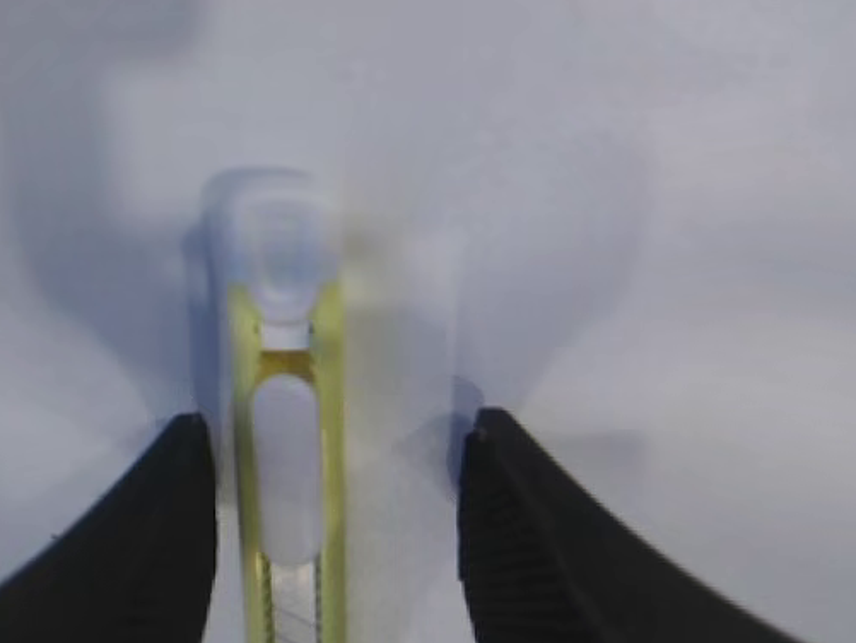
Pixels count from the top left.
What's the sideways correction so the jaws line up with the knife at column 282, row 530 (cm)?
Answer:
0.7 centimeters to the left
